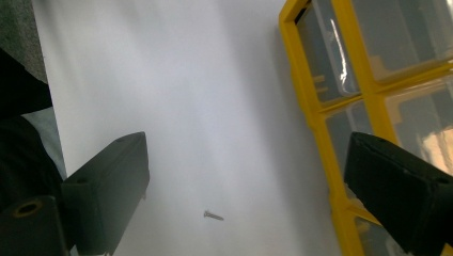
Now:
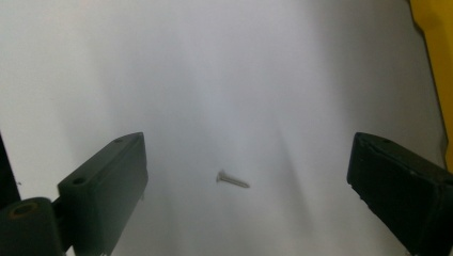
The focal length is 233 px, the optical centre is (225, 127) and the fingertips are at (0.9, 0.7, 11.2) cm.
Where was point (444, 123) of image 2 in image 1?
[327, 181]
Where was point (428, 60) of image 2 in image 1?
[317, 146]
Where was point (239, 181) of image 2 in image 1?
[218, 216]
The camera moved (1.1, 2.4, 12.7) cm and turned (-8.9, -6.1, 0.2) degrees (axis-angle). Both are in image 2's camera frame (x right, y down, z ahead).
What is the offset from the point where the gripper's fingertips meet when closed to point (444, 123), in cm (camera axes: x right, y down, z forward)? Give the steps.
Same point in image 1: (327, 181)
Lens distortion: small
Without the rotation = (327, 181) rotated by (8.9, 6.1, -0.2) degrees = (355, 145)
Shift in x = 355 - 444 = -89 px
Pixels from centre = 355 - 225 = 130 px
Depth = (focal length * move right - pixels from centre * move ahead) / shift = (233 * 1.1 - 130 * 12.7) / (-89) = (256.3 - 1651) / (-89) = -1394.7 / (-89) = 15.7 cm
Right of the camera = (x - centre x) * depth / focal length = (444 - 225) * 15.7 / 233 = 14.8 cm
Down from the camera = (y - centre y) * depth / focal length = (123 - 127) * 15.7 / 233 = -0.3 cm
Offset = (right, down, depth) - fingertips = (14.8, -0.3, 15.7) - (0.9, 0.7, 11.2) = (13.9, -1.0, 4.5) cm
Is that point where the fingertips would close? no
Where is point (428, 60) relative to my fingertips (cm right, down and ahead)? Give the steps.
Same point in image 1: (317, 146)
Lens distortion: small
Without the rotation = (317, 146) rotated by (8.9, 6.1, -0.2) degrees = (347, 109)
Shift in x = 347 - 428 = -81 px
Pixels from centre = 347 - 225 = 122 px
Depth = (focal length * move right - pixels from centre * move ahead) / shift = (233 * 1.1 - 122 * 12.7) / (-81) = (256.3 - 1549.4) / (-81) = -1293.1 / (-81) = 16.0 cm
Right of the camera ≈ 14.1 cm
Down from the camera ≈ -4.7 cm
Offset = (right, down, depth) - fingertips = (14.1, -4.7, 16.0) - (0.9, 0.7, 11.2) = (13.2, -5.4, 4.8) cm
Is that point where the fingertips would close? no
